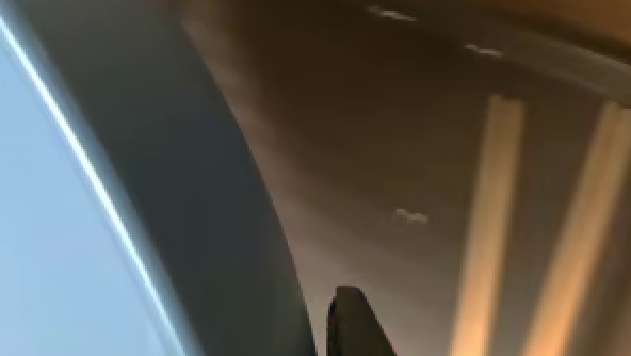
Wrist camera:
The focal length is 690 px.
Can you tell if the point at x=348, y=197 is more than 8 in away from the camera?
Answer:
yes
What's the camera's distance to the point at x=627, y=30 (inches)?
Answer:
It's roughly 14 in from the lens.
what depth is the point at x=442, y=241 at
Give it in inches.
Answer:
Looks like 14 in.
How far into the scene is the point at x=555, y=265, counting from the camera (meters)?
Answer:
Close to 0.33 m.
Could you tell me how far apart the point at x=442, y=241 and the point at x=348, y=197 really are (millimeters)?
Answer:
About 53 mm, straight-line.
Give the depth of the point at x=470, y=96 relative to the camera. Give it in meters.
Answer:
Approximately 0.36 m.
